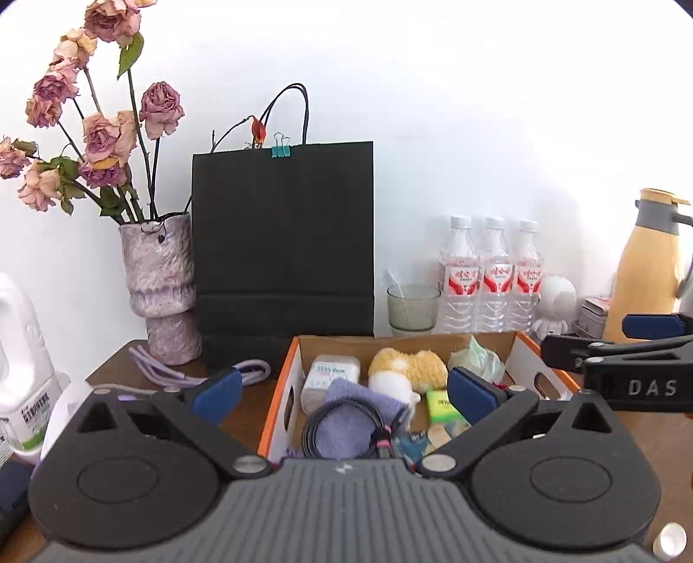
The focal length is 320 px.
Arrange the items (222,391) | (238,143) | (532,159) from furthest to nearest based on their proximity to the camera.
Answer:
(532,159) > (238,143) > (222,391)

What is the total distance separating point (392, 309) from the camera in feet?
1.629

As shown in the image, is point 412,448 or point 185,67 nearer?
point 412,448

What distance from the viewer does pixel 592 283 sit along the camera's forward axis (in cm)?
53.1

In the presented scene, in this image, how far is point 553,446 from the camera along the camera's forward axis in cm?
5.6

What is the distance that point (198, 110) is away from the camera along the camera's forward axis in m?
0.447

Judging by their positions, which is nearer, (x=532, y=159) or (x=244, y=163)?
(x=244, y=163)

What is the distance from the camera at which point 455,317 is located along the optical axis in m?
0.496

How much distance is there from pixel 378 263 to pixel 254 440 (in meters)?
0.331

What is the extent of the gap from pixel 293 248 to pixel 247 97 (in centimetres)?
27.8

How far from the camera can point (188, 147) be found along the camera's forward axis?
46.5 cm

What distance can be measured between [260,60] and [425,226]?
0.397 meters

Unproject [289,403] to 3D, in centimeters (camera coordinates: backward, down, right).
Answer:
(-33.2, 12.3, -6.1)

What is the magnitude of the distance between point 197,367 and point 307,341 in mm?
198

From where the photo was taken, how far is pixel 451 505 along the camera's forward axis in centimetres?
4.6

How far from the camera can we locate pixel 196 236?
0.409 metres

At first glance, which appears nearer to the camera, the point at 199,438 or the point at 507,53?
the point at 199,438

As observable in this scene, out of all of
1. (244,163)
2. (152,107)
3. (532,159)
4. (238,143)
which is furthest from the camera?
(532,159)

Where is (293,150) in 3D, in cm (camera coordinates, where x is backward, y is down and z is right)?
(-38.5, -17.9, -6.7)

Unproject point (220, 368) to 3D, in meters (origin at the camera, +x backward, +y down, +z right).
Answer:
(-0.458, 0.119, -0.190)

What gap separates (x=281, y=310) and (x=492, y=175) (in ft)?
1.317

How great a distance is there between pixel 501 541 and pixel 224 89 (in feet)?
1.952

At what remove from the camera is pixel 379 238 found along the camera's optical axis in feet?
1.687
